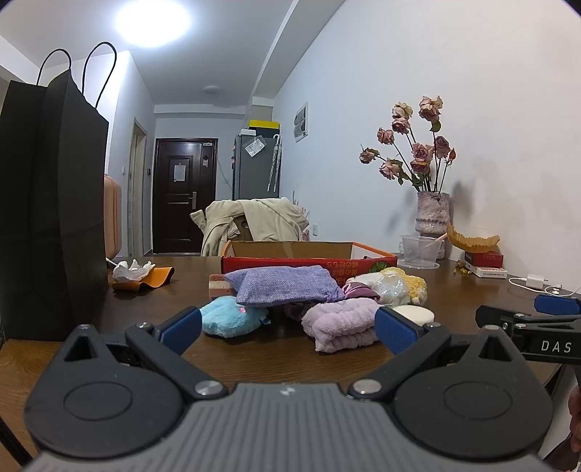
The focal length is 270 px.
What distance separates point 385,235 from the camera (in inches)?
51.79

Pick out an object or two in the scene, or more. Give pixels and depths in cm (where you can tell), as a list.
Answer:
- orange sheet (158, 276): 49.9 cm
- clear plastic cup (421, 251)
- brown table (254, 356): 27.2 cm
- red cardboard box (309, 260)
- purple cloth pouch (283, 285): 31.8 cm
- tall black paper bag (47, 203)

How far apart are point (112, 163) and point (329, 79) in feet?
7.74

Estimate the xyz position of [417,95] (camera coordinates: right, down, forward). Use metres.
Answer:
(0.572, -0.654, 0.984)

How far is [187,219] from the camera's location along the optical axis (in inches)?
183.65

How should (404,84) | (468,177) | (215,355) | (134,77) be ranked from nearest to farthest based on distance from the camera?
(215,355) < (468,177) < (404,84) < (134,77)

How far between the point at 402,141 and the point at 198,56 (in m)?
2.82

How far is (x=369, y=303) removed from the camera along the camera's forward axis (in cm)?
31.5

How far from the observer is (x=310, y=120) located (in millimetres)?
2265

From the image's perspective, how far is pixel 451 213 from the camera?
87.8cm

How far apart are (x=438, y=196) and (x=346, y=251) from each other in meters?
0.42

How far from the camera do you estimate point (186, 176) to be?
4577 mm

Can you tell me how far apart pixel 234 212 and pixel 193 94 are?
11.492ft

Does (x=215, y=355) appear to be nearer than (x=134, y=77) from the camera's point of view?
Yes

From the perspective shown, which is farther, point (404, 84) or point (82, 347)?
point (404, 84)

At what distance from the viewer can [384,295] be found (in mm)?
362

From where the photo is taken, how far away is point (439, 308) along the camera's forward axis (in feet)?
1.34

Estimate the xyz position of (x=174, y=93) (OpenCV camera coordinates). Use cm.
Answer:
(-183.8, -237.8, 359.7)
